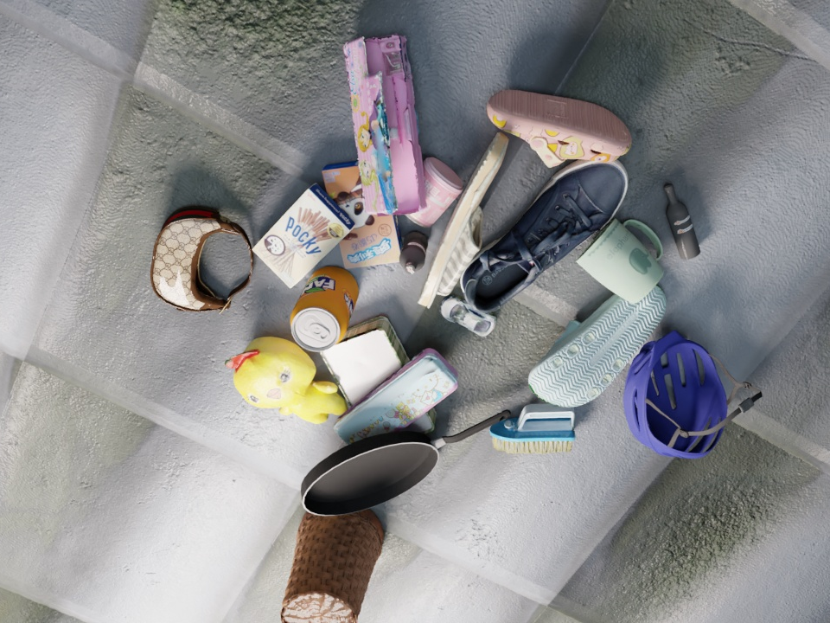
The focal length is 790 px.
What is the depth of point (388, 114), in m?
0.99
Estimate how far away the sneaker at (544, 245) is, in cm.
110.2
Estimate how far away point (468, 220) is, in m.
1.07
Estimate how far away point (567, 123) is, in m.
1.02
